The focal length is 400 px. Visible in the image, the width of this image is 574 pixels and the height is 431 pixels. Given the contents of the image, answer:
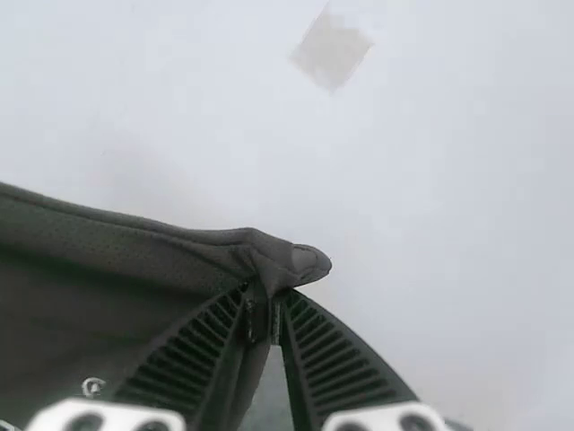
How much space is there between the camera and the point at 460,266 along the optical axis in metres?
0.478

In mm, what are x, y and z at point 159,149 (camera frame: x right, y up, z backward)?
(-154, 75, -455)

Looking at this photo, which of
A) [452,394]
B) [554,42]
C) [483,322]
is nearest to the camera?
[554,42]

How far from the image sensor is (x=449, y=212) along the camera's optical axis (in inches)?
17.39

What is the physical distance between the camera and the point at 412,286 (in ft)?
1.665

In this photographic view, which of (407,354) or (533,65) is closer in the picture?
(533,65)

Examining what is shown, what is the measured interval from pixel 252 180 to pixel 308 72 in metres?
0.132

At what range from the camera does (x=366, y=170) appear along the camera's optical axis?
43.1 centimetres

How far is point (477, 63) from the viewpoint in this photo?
0.385 meters

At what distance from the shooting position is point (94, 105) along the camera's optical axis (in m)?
0.443

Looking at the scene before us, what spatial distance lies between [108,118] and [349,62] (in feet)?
0.880

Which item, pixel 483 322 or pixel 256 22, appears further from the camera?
pixel 483 322

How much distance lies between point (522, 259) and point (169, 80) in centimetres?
43.2

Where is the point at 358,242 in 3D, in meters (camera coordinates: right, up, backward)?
(0.075, -0.032, -0.483)

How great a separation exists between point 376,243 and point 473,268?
0.118 meters

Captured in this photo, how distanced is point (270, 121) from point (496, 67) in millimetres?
224

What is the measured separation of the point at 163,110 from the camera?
0.434 m

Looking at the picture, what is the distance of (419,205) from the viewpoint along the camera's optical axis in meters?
0.443

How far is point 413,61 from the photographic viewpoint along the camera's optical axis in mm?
386

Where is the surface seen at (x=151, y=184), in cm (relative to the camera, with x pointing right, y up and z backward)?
(-17.1, 3.7, -48.0)

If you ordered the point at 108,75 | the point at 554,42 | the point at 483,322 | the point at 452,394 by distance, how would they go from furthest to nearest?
the point at 452,394
the point at 483,322
the point at 108,75
the point at 554,42

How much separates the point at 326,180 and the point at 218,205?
13.5cm
